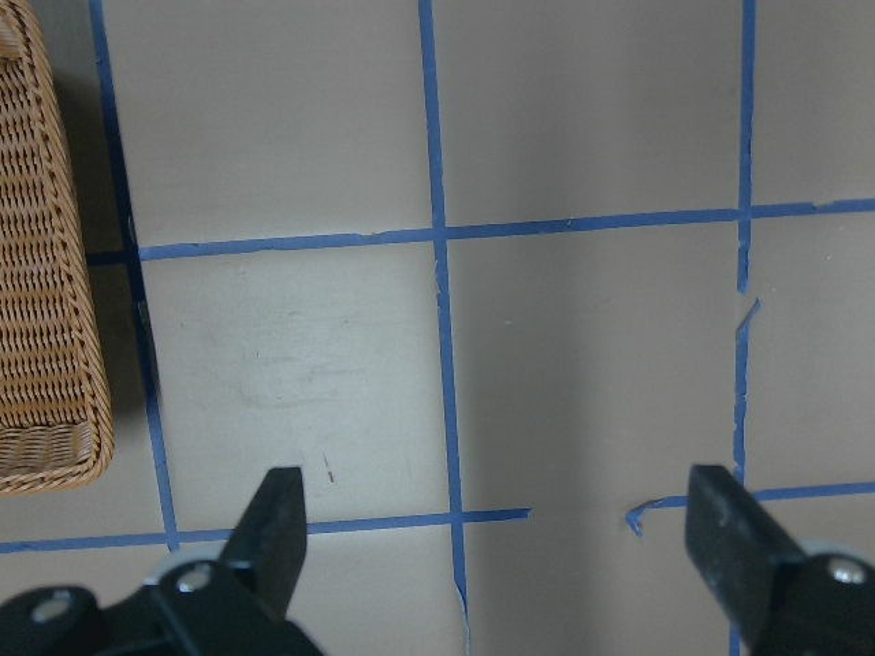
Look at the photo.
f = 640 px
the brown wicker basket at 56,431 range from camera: 50.2 cm
